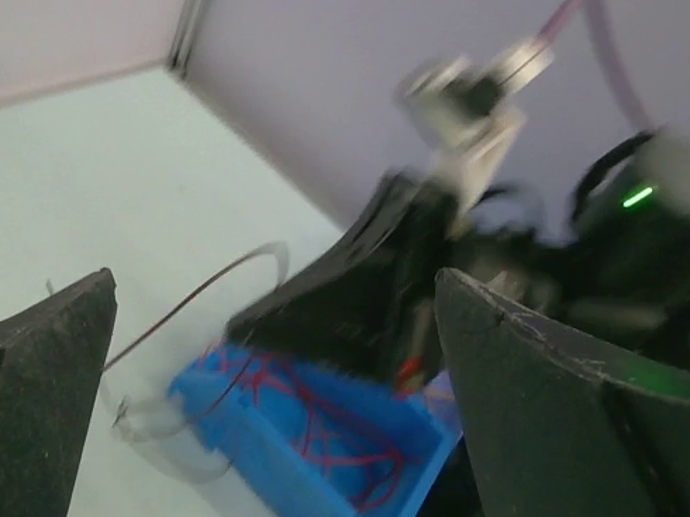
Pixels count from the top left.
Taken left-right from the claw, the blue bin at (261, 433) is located 14 mm to the left.
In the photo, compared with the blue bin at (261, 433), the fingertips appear higher.
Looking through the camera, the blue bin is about 479 mm away.
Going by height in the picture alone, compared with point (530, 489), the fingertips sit higher.
